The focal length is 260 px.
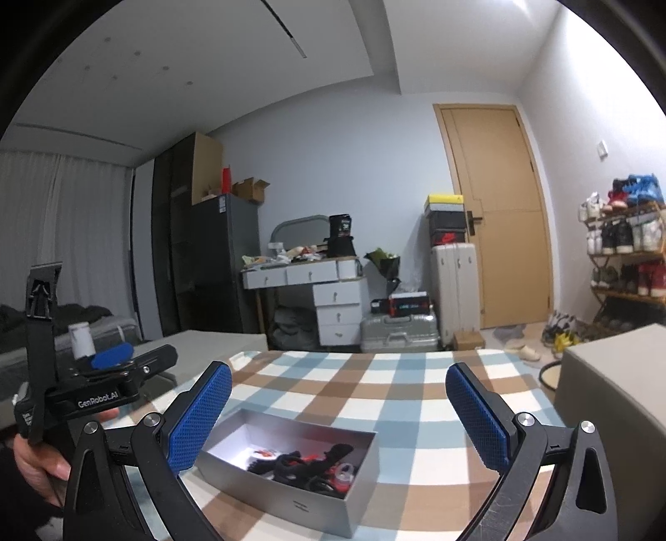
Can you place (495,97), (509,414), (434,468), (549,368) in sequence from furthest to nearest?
(495,97), (549,368), (434,468), (509,414)

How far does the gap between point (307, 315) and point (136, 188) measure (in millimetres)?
2790

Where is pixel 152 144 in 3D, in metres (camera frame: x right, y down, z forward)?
(-2.246, -1.735, 2.081)

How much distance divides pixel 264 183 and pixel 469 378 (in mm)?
2593

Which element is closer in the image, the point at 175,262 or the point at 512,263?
the point at 512,263

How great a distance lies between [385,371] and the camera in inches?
20.52

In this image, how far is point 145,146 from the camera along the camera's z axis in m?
2.038

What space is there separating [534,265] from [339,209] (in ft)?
6.054

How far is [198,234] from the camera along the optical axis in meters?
2.059

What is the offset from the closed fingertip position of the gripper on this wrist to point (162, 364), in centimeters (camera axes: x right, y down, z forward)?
(-13.9, 2.2, 2.8)

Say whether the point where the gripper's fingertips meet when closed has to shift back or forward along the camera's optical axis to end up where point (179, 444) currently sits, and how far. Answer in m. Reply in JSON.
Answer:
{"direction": "back", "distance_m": 0.071}

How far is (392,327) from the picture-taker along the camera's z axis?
4.873 ft

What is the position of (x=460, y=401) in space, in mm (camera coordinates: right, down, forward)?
(49, 46, 89)

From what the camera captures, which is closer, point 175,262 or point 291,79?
point 291,79

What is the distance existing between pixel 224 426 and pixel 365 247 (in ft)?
6.649

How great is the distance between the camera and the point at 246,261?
2108 millimetres

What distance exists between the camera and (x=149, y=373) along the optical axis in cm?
14.0

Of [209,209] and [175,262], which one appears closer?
[209,209]

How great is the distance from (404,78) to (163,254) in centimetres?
297.6

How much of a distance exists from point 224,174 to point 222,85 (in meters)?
0.931

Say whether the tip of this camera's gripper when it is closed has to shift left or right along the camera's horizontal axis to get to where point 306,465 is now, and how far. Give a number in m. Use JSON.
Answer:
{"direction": "left", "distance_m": 0.034}

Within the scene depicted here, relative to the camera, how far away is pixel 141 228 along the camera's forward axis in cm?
235.5

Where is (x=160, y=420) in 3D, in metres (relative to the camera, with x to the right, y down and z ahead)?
(-0.059, 0.043, 0.061)

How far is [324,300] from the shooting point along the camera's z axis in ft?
6.038

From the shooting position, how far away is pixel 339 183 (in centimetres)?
217.9

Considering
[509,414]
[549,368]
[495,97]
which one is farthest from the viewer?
[495,97]

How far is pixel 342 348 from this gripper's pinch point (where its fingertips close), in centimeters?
180.0
